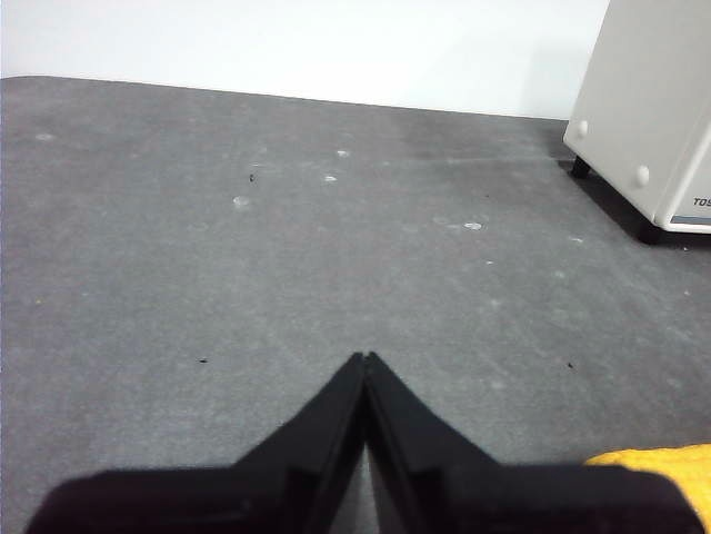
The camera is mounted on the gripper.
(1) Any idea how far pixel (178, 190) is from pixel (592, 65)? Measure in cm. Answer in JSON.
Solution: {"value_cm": 43.5}
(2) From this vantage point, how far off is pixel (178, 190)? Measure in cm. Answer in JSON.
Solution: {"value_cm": 44.5}
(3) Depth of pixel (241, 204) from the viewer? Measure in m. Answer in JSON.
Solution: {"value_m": 0.439}
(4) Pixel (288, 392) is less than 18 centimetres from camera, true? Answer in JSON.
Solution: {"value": false}
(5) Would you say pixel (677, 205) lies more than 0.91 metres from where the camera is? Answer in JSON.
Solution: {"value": false}
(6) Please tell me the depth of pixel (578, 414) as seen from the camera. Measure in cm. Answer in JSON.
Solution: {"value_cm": 28.0}
